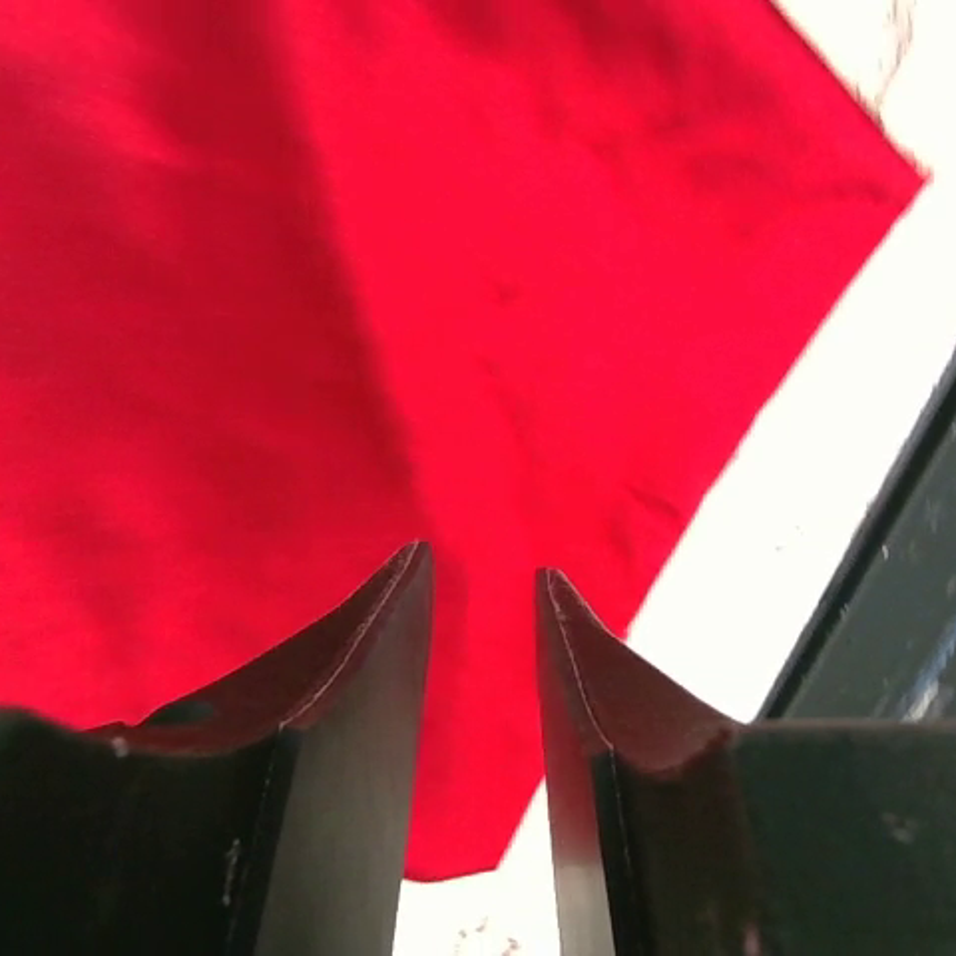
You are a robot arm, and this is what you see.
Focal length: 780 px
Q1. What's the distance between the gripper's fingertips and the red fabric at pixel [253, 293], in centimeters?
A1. 7.5

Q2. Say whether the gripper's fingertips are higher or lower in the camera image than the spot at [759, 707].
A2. higher

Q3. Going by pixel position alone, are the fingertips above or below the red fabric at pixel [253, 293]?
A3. below

